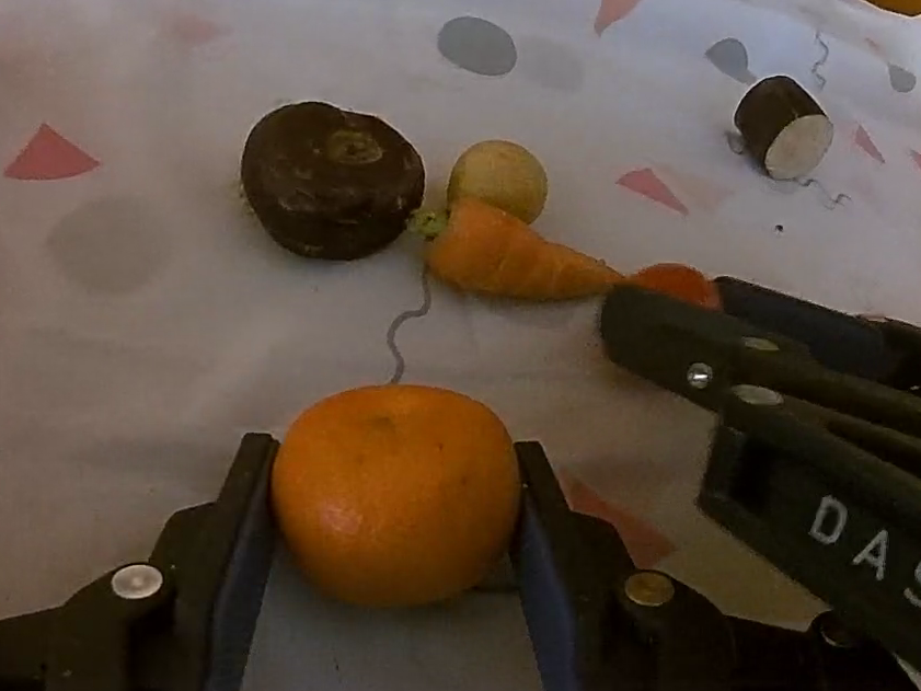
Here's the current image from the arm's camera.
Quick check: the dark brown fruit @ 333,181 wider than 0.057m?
no
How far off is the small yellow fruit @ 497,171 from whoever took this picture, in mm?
165mm
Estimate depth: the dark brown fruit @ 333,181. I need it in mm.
149mm
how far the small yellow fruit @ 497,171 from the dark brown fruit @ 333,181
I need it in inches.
1.7in
